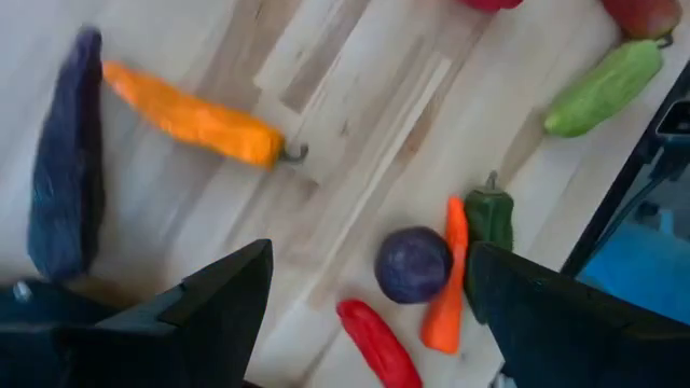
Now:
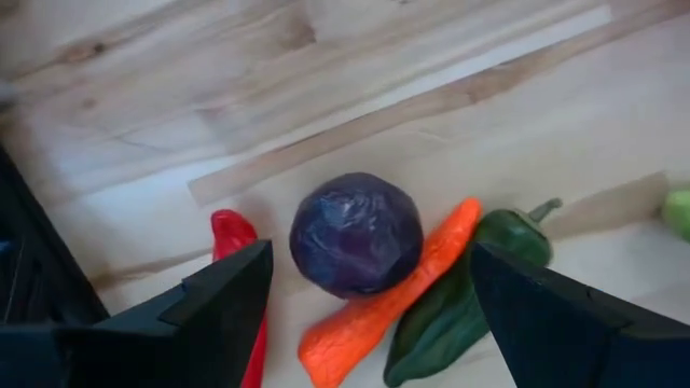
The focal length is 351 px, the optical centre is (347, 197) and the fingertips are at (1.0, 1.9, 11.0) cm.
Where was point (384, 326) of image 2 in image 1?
[457, 296]
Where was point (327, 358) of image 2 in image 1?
[443, 335]
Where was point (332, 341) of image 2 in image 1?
[438, 324]
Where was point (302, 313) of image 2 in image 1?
[410, 322]
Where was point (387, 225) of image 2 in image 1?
[430, 253]
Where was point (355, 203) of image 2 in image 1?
[406, 252]
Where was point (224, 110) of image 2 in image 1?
[297, 253]
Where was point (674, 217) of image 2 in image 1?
[554, 130]
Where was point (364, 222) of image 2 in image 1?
[417, 259]
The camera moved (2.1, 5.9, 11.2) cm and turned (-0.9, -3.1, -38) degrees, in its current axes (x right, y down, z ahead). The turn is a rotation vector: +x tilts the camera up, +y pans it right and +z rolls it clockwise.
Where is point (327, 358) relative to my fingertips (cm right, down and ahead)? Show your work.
In image 1: (443, 335)
Lens distortion: small
Corrected for the turn = (443, 335) rotated by (0.9, 3.1, 38) degrees = (357, 366)
Parallax in x = 357 − 327 = 30 px
Pixels from centre = 357 − 347 = 10 px
Depth = (focal length × move right − pixels from centre × move ahead) / parallax = (351 × 2.1 − 10 × 11.2) / 30 = (737.1 − 112) / 30 = 625.1 / 30 = 20.8 cm
Right of the camera = (x − centre x) × depth / focal length = (327 − 347) × 20.8 / 351 = -1.2 cm
Down from the camera = (y − centre y) × depth / focal length = (358 − 197) × 20.8 / 351 = 9.5 cm
From the fingertips = (right, down, depth) − fingertips = (-1.2, 9.5, 20.8) − (1.0, 1.9, 11.0) = (-2.2, 7.6, 9.8) cm
Would closing now pinch that exact spot? no
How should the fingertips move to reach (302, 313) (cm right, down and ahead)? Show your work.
In image 1: (410, 322)
Lens distortion: small
Corrected for the turn = (410, 322) rotated by (0.9, 3.1, 38) degrees = (339, 335)
Parallax in x = 339 − 302 = 37 px
Pixels from centre = 339 − 347 = -8 px
Depth = (focal length × move right − pixels from centre × move ahead) / parallax = (351 × 2.1 − (-8) × 11.2) / 37 = (737.1 − (-89.6)) / 37 = 826.7 / 37 = 22.3 cm
Right of the camera = (x − centre x) × depth / focal length = (302 − 347) × 22.3 / 351 = -2.9 cm
Down from the camera = (y − centre y) × depth / focal length = (313 − 197) × 22.3 / 351 = 7.4 cm
From the fingertips = (right, down, depth) − fingertips = (-2.9, 7.4, 22.3) − (1.0, 1.9, 11.0) = (-3.9, 5.5, 11.3) cm
Would closing now pinch that exact spot? no
